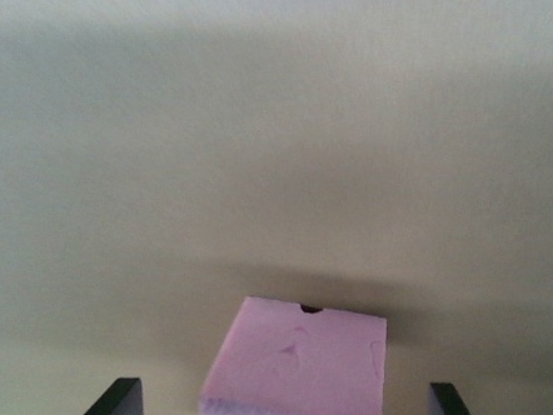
Which one's nearer, the pink block @ (294, 406) or point (15, 344)?
[A] the pink block @ (294, 406) [B] point (15, 344)
A
I want to know how far point (4, 401) is from the camera.
[A] 26.7 centimeters [B] 51.1 centimeters
A
Can you tell if point (182, 215) is closer to the camera than point (359, 56)?
[A] Yes [B] No
B
Tell me the distance between point (359, 56) and point (15, 344).
[A] 21.5 centimeters [B] 12.7 centimeters
A
How far away does point (313, 220) sit from the point where this was shot?
[A] 9.0 centimeters [B] 18.8 centimeters
B
